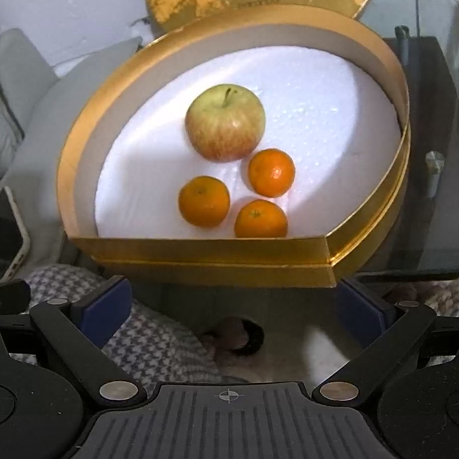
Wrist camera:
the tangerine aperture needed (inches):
1.8
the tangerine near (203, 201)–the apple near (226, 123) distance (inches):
2.8
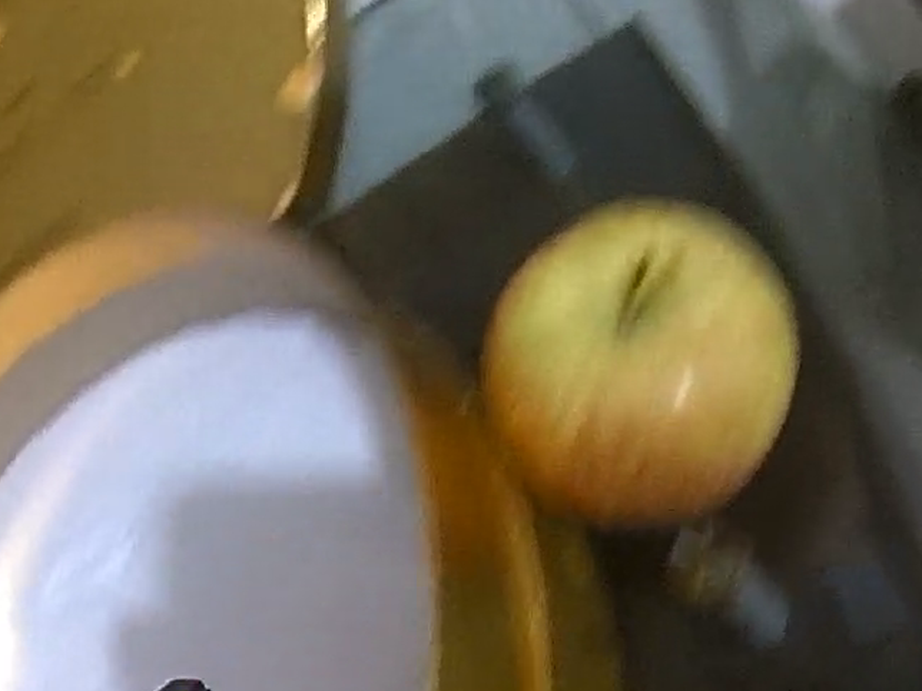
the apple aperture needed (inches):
3.2
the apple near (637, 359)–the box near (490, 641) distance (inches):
2.9
